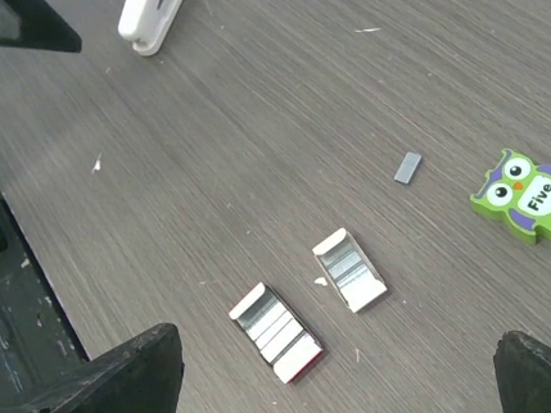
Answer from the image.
Do you know how far the fingertips are from the green owl eraser @ (531, 199), in mm? Format: JSON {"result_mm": 271}
